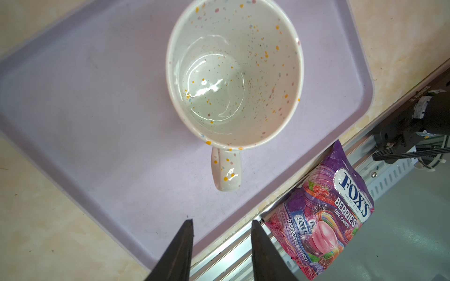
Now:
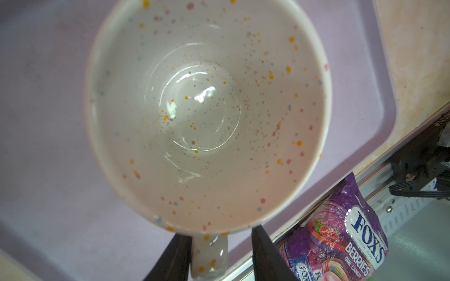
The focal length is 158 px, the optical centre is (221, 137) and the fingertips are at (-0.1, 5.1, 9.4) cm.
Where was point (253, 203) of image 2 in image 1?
[257, 135]
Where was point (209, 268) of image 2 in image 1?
[230, 177]
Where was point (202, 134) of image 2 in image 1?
[216, 109]
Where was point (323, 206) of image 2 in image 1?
[316, 170]
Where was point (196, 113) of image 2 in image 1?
[211, 92]
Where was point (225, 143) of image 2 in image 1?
[234, 115]
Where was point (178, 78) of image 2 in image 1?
[197, 64]
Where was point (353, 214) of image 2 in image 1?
[340, 174]
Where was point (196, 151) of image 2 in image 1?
[211, 121]
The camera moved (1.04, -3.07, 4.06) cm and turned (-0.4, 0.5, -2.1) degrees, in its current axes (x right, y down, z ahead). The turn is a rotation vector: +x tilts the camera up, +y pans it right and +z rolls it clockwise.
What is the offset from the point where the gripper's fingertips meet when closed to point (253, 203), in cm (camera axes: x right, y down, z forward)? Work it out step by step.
In image 1: (257, 135)
Lens distortion: small
Corrected for the turn = (257, 135) rotated by (0.4, -0.5, 2.1) degrees = (256, 135)
Parallax in y = 135 - 203 = -68 px
Pixels from centre = 135 - 137 = -2 px
Depth = (focal length * move down - pixels from centre * move ahead) / parallax = (158 * (-3.07) - (-2) * 4.06) / (-68) = (-485.06 - (-8.12)) / (-68) = -476.94 / (-68) = 7.0 cm
Right of the camera = (x - centre x) * depth / focal length = (253 - 221) * 7.0 / 158 = 1.4 cm
Down from the camera = (y - centre y) * depth / focal length = (203 - 137) * 7.0 / 158 = 2.9 cm
Offset = (right, down, depth) - fingertips = (1.4, 2.9, 7.0) - (-0.1, 5.1, 9.4) = (1.5, -2.2, -2.4) cm
Between the fingers? no
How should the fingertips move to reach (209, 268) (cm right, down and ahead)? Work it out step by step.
In image 1: (230, 177)
Lens distortion: small
Corrected for the turn = (230, 177) rotated by (0.4, -0.5, 2.1) degrees = (227, 176)
Parallax in y = 176 - 268 = -92 px
Pixels from centre = 176 - 137 = 39 px
Depth = (focal length * move down - pixels from centre * move ahead) / parallax = (158 * (-3.07) - 39 * 4.06) / (-92) = (-485.06 - 158.34) / (-92) = -643.4 / (-92) = 7.0 cm
Right of the camera: about -0.5 cm
Down from the camera: about 5.5 cm
Offset = (right, down, depth) - fingertips = (-0.5, 5.5, 7.0) - (-0.1, 5.1, 9.4) = (-0.4, 0.4, -2.4) cm
Between the fingers? yes
